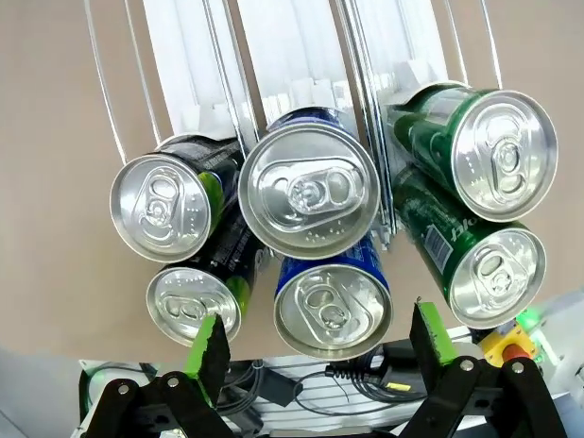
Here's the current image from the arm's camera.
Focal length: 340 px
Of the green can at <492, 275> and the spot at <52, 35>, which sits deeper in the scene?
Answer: The spot at <52, 35>.
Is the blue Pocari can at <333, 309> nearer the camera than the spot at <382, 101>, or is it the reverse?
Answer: The blue Pocari can at <333, 309>.
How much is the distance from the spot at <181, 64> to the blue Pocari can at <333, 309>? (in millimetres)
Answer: 209 millimetres.
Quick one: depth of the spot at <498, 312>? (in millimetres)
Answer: 136 millimetres.
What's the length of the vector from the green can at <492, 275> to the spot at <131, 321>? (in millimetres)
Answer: 349 millimetres.
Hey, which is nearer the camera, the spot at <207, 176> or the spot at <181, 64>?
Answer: The spot at <207, 176>.
